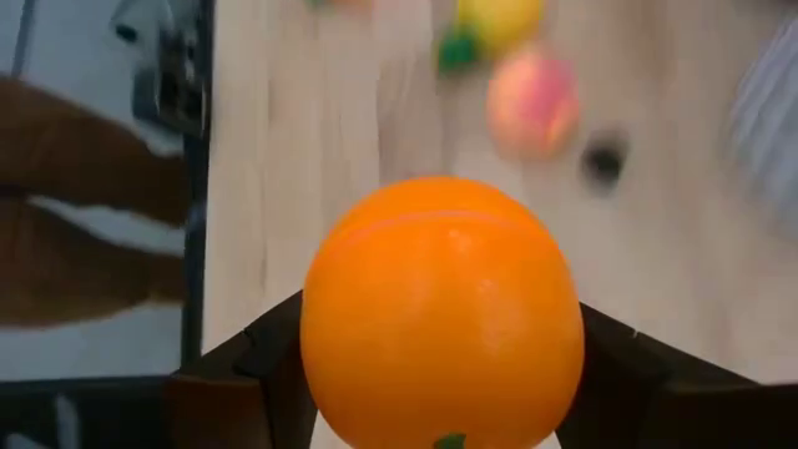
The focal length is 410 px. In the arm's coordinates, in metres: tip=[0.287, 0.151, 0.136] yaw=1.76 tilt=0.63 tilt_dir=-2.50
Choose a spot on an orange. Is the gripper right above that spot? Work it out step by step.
Orange: pixel (444, 338)
Where the gripper would land: (436, 296)
Error right in the image: about 0.011 m
Error up in the image: about -0.007 m
Image right, in the arm's axes = (cos(yaw), sin(yaw)) = (cos(1.76), sin(1.76)) = (-0.188, 0.982)
Image up, in the arm's axes = (-sin(yaw), cos(yaw)) = (-0.982, -0.188)
Move = error right * image right + error up * image up = 0.011 * (-0.188, 0.982) + (-0.007) * (-0.982, -0.188) = (0.005, 0.012) m
Target = tip + move = (0.287, 0.151) + (0.005, 0.012) = (0.292, 0.163) m
Length of the move = sqrt(0.005^2 + 0.012^2) = 0.013 m
Lined up (within 0.02 m)? 0.013 < 0.02, so yes
